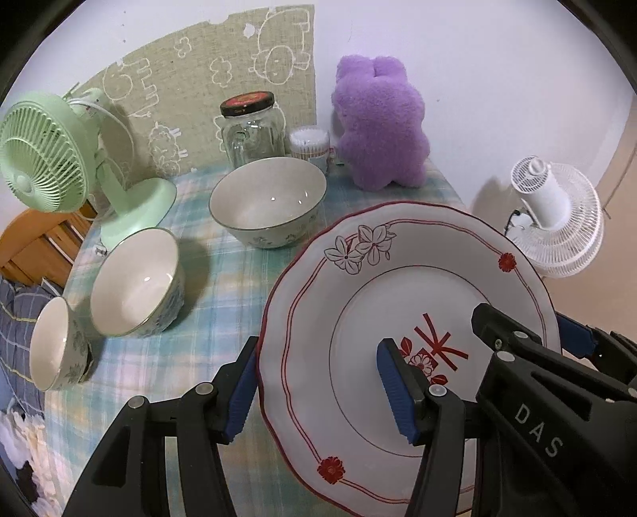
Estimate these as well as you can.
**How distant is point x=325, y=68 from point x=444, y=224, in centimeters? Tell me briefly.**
roughly 33.7 cm

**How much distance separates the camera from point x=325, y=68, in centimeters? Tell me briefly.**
The camera is 28.1 cm from point x=325, y=68.

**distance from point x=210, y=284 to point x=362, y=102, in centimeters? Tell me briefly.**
Close to 30.5 cm.

